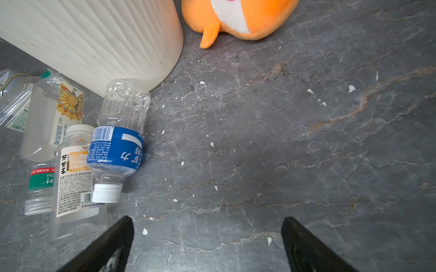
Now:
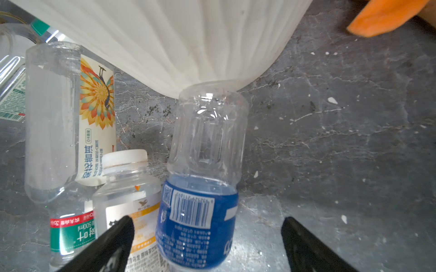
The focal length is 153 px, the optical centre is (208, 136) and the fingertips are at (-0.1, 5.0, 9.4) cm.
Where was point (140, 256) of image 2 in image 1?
[77, 174]
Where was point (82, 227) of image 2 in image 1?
[49, 175]
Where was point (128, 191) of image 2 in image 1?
[76, 140]
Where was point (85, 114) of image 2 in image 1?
[60, 109]
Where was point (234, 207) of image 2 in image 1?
[130, 134]
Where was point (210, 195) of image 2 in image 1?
[112, 125]
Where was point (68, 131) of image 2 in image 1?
[48, 118]
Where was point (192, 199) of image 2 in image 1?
[102, 127]
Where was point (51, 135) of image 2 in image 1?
[39, 121]
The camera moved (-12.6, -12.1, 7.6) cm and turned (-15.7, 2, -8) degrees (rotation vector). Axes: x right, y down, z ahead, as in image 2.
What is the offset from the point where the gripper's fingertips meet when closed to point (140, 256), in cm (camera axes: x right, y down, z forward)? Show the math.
In image 1: (77, 174)
Lens distortion: small
Without the rotation = (77, 174) rotated by (15.7, -2, 8) degrees = (68, 113)
Parallax in y = 113 − 256 = -143 px
Pixels from centre = 113 − 136 = -23 px
Depth = (focal length × move down − pixels from centre × move ahead) / parallax = (153 × (-12.1) − (-23) × 7.6) / (-143) = (-1851.3 − (-174.8)) / (-143) = -1676.5 / (-143) = 11.7 cm
Right of the camera ≈ -5.2 cm
Down from the camera ≈ 8.6 cm
Offset = (right, down, depth) − fingertips = (-5.2, 8.6, 11.7) − (-0.1, 5.0, 9.4) = (-5.1, 3.6, 2.3) cm
Is that point where the fingertips would close? no
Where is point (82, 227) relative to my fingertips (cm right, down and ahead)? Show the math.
In image 1: (49, 175)
Lens distortion: small
Without the rotation = (49, 175) rotated by (15.7, -2, 8) degrees = (38, 110)
Parallax in y = 110 − 227 = -117 px
Pixels from centre = 110 − 136 = -26 px
Depth = (focal length × move down − pixels from centre × move ahead) / parallax = (153 × (-12.1) − (-26) × 7.6) / (-117) = (-1851.3 − (-197.6)) / (-117) = -1653.7 / (-117) = 14.1 cm
Right of the camera ≈ -11.7 cm
Down from the camera ≈ 8.0 cm
Offset = (right, down, depth) − fingertips = (-11.7, 8.0, 14.1) − (-0.1, 5.0, 9.4) = (-11.6, 3.0, 4.7) cm
Is that point where the fingertips would close? no
